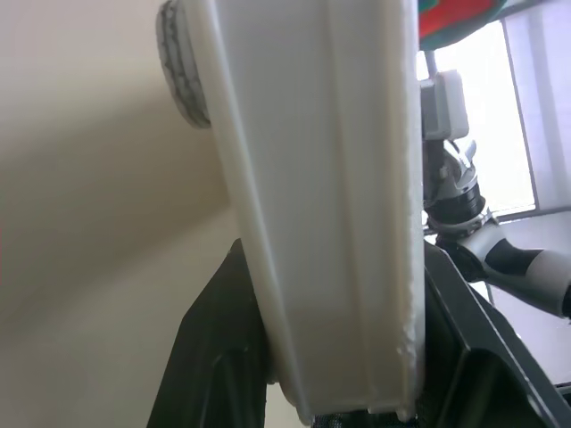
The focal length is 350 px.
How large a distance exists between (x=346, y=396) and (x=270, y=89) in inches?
2.18

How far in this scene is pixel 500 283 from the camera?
0.37 meters

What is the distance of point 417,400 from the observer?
0.06 metres

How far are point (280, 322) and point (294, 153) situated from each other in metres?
0.03

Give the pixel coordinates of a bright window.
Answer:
(500, 116)

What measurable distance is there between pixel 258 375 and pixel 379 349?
0.02 m

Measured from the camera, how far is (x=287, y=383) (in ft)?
0.21

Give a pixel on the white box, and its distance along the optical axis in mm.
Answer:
[321, 205], 56 mm

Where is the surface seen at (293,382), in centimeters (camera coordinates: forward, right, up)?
(6.4, 0.1, -3.1)

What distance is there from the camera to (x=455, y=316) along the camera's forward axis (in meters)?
0.06

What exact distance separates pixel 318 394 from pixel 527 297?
378mm

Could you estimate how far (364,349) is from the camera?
6.1 centimetres

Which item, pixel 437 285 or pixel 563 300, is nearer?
pixel 437 285

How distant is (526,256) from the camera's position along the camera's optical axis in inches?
14.02

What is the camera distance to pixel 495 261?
0.37 meters

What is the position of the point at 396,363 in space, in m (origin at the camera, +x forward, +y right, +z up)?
(0.061, 0.019, -0.026)

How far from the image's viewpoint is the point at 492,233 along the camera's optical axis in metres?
0.37

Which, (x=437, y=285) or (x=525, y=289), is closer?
(x=437, y=285)
